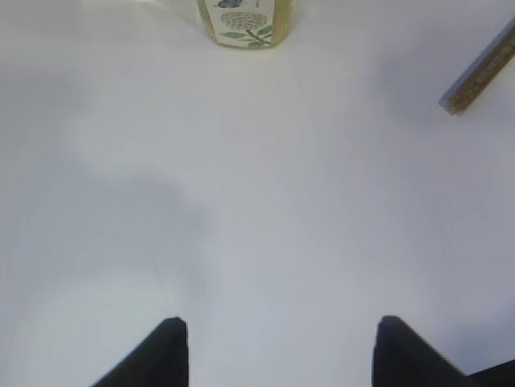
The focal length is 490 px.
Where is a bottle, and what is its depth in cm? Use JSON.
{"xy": [246, 20], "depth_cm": 29.1}
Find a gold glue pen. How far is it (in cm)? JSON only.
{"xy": [500, 55], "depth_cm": 33.3}
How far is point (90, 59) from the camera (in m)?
0.34
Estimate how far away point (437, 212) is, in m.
0.34
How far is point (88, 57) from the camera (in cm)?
33.9
